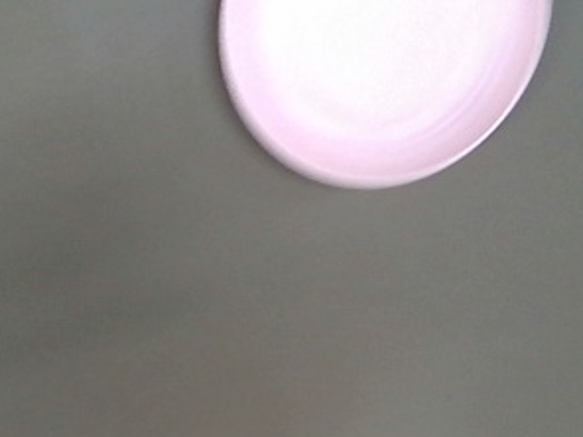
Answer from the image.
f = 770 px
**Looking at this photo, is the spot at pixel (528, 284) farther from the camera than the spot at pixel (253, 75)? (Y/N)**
Y

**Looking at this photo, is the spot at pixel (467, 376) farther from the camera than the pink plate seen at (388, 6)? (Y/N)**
Y

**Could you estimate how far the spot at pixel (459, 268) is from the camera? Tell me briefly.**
Depth: 56.6 centimeters.

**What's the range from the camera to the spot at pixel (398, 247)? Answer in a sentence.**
I'd say 55.3 centimeters.

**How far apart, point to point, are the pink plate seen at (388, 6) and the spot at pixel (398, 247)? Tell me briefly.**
Somewhere around 16.1 centimeters.

